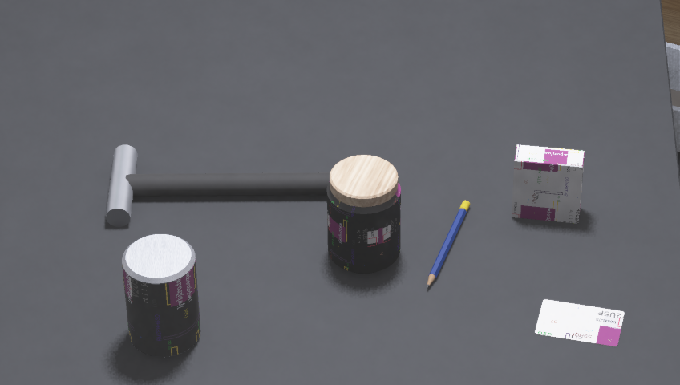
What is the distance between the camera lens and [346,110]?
8.487ft

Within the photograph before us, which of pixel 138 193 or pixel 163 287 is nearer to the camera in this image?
pixel 163 287

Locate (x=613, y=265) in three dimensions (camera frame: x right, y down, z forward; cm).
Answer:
(29.3, 7.8, 237.7)

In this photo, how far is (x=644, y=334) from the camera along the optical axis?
229.6 cm

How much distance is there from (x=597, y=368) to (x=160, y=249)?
45.9cm

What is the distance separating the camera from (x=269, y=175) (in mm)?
2458

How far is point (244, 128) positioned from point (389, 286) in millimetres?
315

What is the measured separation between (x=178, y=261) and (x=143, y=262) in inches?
1.39

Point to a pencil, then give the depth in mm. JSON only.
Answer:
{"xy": [448, 242], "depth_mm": 2395}

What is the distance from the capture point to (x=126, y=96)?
261.1 cm

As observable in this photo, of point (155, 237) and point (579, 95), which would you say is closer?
point (155, 237)

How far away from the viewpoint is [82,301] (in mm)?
2342

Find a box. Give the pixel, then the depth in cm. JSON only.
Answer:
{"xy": [548, 184], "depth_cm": 239.9}

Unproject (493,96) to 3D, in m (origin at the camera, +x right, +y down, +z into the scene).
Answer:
(0.180, -0.112, 2.604)

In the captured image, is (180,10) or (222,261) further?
(180,10)

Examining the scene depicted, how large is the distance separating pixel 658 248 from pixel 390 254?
0.29 m

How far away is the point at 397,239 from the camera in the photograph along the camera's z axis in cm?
236.2

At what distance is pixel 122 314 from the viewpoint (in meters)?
2.33

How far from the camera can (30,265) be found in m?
2.39
